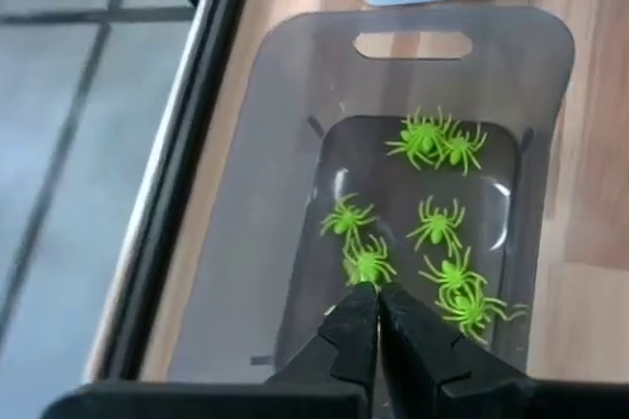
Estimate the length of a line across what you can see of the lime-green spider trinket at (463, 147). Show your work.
Physical span: about 2.0 cm
Edges: (444, 142), (478, 151)
Span in pixels = sqrt((478 - 444)^2 + (151 - 142)^2) = 35 px
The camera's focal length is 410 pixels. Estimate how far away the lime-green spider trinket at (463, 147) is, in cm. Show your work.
Distance = focal length * physical span / span in pixels = 410 * 2.0 / 35 = 23.4 cm
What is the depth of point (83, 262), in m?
1.44
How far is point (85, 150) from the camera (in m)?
1.58
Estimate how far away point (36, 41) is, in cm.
185.9
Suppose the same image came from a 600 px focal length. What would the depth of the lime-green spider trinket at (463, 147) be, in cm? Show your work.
Distance = focal length * physical span / span in pixels = 600 * 2.0 / 35 = 34.3 cm
